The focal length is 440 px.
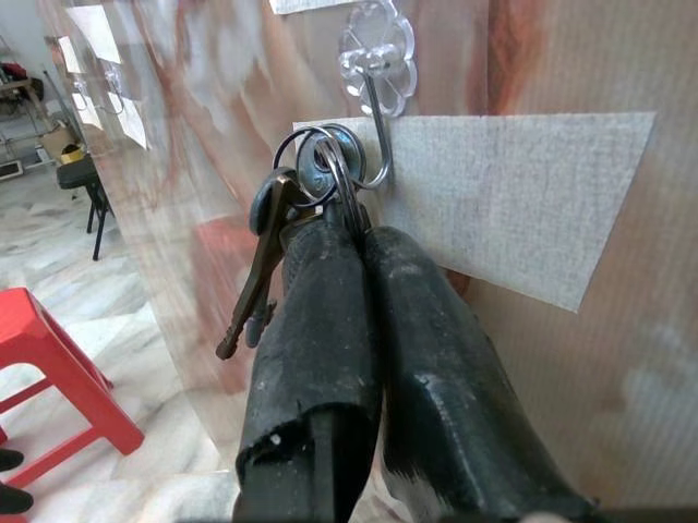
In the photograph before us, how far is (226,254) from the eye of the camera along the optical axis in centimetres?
24.4

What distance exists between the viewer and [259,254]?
12.1 cm

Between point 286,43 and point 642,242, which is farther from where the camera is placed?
point 286,43

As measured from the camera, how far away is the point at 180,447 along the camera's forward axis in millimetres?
1163

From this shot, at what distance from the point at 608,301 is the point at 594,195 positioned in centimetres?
1.9

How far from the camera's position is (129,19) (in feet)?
0.776

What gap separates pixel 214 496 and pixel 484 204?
1.142 m

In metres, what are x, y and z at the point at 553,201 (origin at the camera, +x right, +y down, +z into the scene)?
(0.035, -0.009, 0.074)

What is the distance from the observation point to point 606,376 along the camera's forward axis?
8.0cm

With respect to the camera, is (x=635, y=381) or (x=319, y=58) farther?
(x=319, y=58)

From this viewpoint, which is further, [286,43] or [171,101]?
[171,101]

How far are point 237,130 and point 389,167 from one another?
3.53 inches

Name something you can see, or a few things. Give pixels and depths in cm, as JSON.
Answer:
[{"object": "red stool", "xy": [65, 381], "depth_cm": 97.6}]

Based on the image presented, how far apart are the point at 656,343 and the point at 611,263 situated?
0.048 ft

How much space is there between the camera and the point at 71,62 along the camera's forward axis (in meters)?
0.465

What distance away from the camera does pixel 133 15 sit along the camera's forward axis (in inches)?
8.92

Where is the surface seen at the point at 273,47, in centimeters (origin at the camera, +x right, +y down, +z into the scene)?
(-2.2, -6.1, 12.7)

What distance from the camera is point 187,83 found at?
0.650 ft
